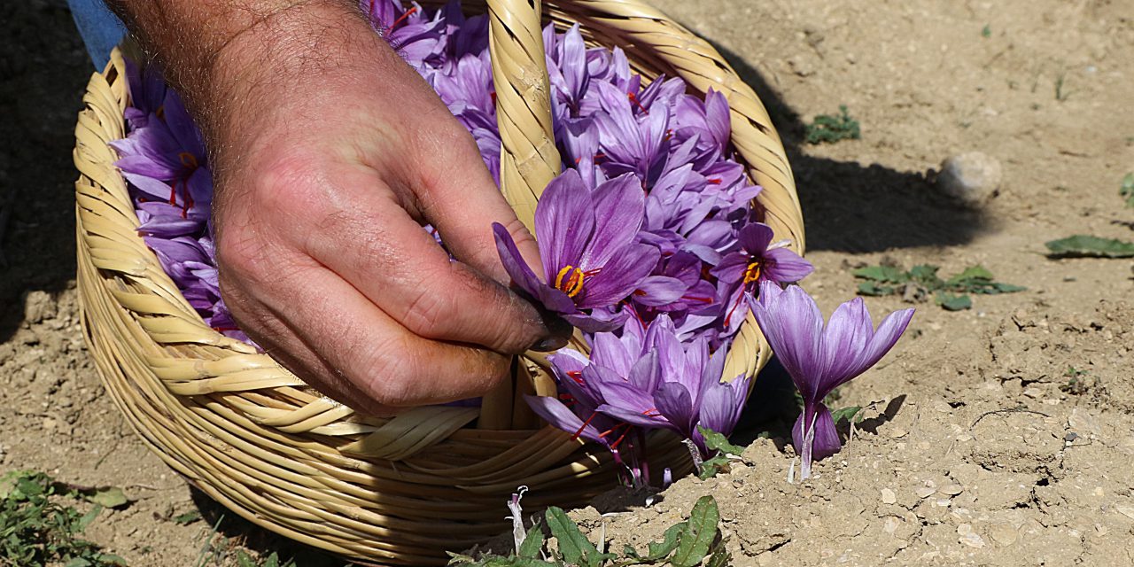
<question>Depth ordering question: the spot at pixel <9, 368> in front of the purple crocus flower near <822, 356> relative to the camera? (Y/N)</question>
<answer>N</answer>
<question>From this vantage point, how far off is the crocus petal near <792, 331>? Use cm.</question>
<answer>47 centimeters</answer>
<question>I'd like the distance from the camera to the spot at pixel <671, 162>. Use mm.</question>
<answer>594 millimeters</answer>
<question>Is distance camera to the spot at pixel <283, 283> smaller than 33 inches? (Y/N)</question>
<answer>Y</answer>
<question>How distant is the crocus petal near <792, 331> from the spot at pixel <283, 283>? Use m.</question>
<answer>0.16 meters</answer>
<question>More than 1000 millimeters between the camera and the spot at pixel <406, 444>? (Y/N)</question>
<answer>N</answer>
